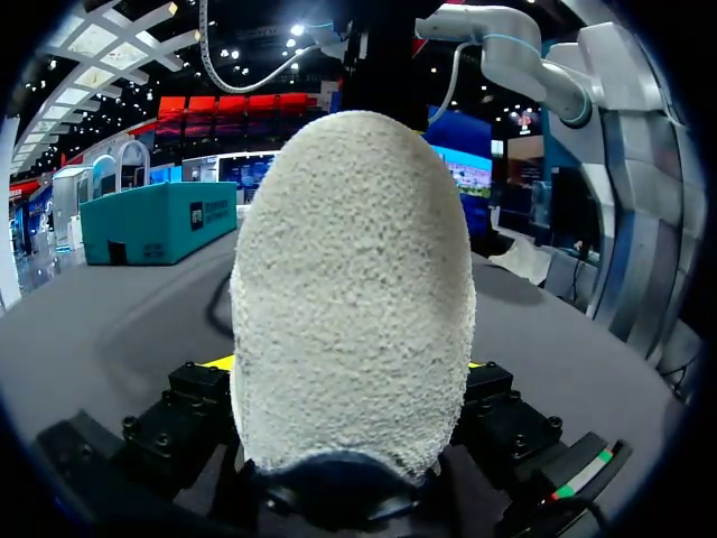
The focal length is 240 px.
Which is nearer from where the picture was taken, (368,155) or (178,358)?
(368,155)

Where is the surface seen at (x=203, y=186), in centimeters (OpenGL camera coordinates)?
(-31.2, 17.3, -41.0)

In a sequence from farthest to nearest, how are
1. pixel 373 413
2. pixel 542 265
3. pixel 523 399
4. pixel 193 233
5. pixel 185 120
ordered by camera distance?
pixel 185 120 > pixel 542 265 > pixel 193 233 > pixel 523 399 > pixel 373 413

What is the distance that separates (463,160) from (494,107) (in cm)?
351.1

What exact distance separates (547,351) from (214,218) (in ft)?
2.087

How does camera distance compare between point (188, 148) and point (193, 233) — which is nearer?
point (193, 233)

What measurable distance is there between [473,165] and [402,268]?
290.0cm

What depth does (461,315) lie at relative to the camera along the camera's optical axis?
0.177 feet

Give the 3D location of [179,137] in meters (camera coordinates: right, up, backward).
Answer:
(-4.110, 3.147, -3.930)

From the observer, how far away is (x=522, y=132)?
3.271 meters

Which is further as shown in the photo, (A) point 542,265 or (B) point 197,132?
(B) point 197,132

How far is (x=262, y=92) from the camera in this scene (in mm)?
4105

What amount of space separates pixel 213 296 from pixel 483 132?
3075 mm

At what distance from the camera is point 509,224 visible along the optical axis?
3.868m

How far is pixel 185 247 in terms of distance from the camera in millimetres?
359

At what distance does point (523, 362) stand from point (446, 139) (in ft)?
8.657

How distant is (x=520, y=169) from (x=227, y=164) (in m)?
6.278

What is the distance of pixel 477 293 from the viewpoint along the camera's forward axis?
284 millimetres

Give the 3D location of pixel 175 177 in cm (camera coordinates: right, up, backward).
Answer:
(-417.1, 215.4, -419.2)

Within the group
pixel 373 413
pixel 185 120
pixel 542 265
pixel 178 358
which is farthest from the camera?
pixel 185 120

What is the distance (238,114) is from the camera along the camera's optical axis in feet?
13.767

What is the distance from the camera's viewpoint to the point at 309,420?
44mm

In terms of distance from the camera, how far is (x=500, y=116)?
3.718m
